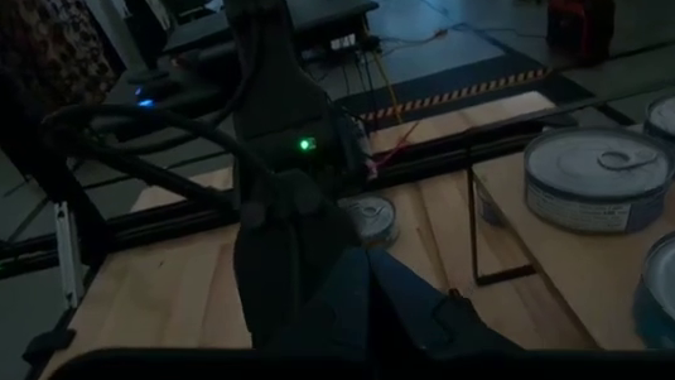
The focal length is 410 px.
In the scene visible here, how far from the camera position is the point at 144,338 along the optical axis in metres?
0.472

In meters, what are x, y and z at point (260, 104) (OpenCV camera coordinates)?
(-0.051, -0.056, 0.268)

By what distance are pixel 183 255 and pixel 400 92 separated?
92.34 inches

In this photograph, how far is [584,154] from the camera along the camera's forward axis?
0.930ft

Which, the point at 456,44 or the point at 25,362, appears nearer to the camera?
the point at 25,362

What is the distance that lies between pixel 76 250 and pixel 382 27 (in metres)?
3.679

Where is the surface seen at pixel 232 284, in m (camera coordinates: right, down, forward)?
(-0.134, 0.121, 0.516)

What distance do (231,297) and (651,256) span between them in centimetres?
42.0

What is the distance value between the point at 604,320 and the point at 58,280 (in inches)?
27.69

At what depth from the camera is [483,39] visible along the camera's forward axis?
10.487 feet

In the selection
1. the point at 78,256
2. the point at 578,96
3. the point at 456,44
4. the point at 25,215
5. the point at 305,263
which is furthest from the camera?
the point at 456,44

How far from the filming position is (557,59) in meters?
2.606

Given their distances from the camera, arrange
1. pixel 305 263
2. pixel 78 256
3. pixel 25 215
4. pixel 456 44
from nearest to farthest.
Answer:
1. pixel 305 263
2. pixel 78 256
3. pixel 25 215
4. pixel 456 44

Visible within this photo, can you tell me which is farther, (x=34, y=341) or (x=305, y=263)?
(x=34, y=341)

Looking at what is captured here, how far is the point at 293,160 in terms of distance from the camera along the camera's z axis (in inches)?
10.21

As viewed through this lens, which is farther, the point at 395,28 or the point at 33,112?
the point at 395,28

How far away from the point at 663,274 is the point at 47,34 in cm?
417.3

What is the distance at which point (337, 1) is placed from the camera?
121.2 cm

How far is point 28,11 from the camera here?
3.113m

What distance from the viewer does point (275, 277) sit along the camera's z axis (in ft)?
0.616

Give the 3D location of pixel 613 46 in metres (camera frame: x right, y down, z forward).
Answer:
(1.719, -0.896, 2.587)

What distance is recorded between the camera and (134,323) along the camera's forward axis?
0.497 metres

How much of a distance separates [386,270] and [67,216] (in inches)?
24.53
